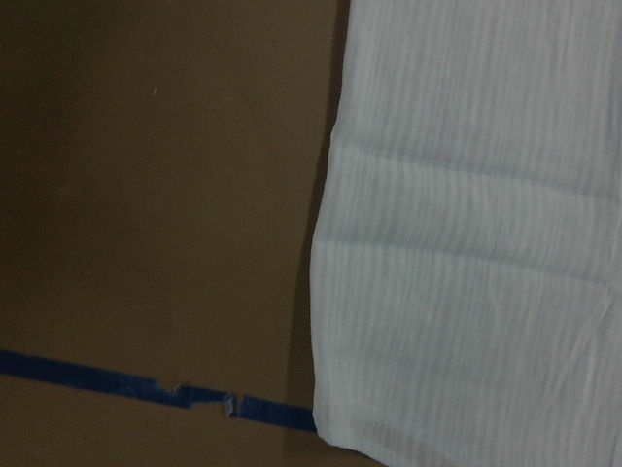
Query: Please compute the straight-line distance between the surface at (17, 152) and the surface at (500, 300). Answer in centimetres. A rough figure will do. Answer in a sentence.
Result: The Euclidean distance from the surface at (17, 152) to the surface at (500, 300) measures 23 cm.
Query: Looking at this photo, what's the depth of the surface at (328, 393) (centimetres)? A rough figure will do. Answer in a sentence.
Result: The surface at (328, 393) appears at a camera distance of 21 cm.
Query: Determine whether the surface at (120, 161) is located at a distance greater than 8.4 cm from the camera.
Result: Yes.
